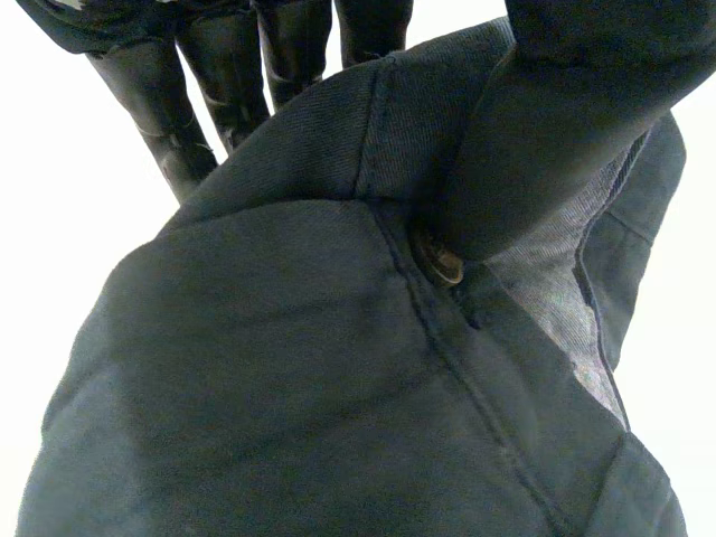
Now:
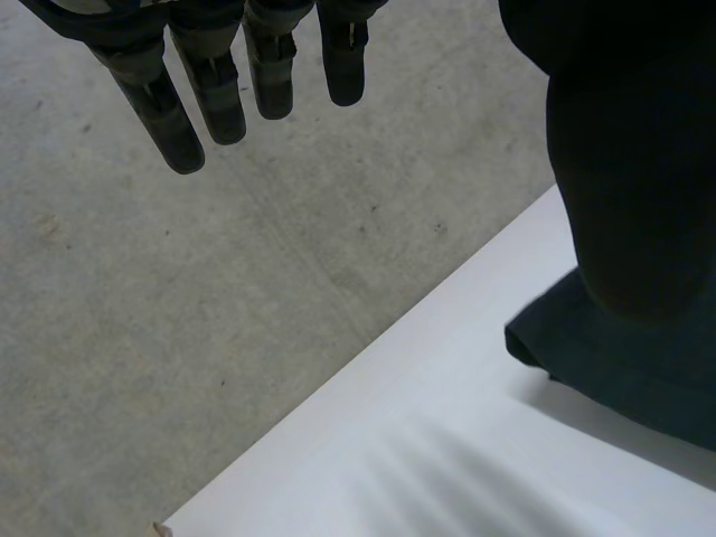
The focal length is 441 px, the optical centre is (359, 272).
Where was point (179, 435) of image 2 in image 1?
out of view
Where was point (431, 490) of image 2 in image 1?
out of view
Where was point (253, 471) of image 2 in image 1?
out of view
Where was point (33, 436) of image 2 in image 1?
out of view
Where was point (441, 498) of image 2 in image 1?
out of view
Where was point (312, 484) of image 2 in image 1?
out of view
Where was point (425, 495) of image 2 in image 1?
out of view
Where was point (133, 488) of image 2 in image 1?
out of view
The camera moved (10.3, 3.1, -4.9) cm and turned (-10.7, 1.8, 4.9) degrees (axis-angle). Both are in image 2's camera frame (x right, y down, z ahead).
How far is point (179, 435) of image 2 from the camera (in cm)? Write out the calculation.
In image 1: out of view, so can't triangulate
Depth by eye ≈ 61.7 cm
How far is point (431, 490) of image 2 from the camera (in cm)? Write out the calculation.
In image 1: out of view, so can't triangulate
Depth by eye ≈ 32.3 cm
